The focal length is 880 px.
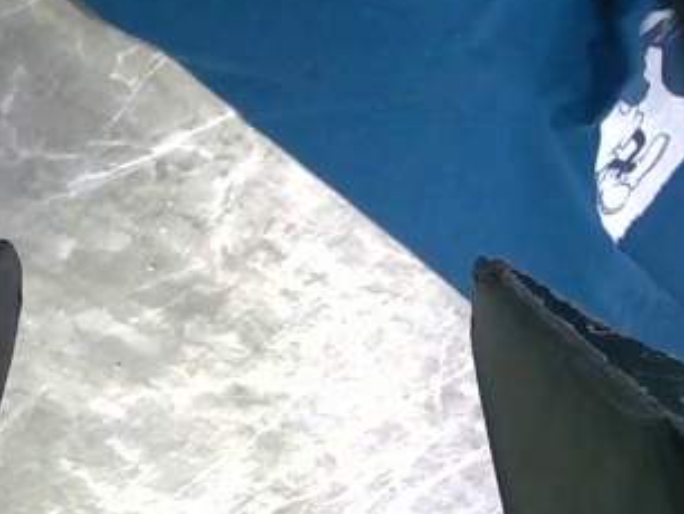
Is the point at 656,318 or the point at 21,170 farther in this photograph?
the point at 656,318

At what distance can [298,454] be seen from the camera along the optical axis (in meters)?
0.424

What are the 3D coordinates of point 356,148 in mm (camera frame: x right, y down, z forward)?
(5, -41, 324)

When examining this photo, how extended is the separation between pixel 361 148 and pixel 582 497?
0.236 metres

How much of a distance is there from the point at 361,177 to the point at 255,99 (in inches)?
2.51

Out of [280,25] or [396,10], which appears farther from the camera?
[396,10]

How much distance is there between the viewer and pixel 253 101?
0.943 feet

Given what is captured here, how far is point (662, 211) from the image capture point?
18.84 inches

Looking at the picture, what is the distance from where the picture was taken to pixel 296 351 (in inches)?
14.99

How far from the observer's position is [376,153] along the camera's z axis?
330mm

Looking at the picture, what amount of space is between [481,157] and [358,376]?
0.120 metres

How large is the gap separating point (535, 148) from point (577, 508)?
294 mm

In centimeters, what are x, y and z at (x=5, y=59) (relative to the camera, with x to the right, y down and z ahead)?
(-9.6, -5.6, 23.9)

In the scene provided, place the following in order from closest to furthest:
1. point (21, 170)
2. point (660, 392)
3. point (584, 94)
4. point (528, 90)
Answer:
1. point (660, 392)
2. point (21, 170)
3. point (528, 90)
4. point (584, 94)

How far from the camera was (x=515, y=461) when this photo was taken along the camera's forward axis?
127 millimetres

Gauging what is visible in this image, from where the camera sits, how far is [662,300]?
0.528 meters

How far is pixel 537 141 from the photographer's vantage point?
0.377 metres

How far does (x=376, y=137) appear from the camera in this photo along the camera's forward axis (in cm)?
32.5

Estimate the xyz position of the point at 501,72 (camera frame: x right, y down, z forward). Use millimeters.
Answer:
(62, -72, 340)

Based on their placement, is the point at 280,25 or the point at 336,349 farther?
the point at 336,349

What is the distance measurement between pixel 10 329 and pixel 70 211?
0.145 meters

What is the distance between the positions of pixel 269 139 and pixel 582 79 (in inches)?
5.87

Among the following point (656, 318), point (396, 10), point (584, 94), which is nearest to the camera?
point (396, 10)
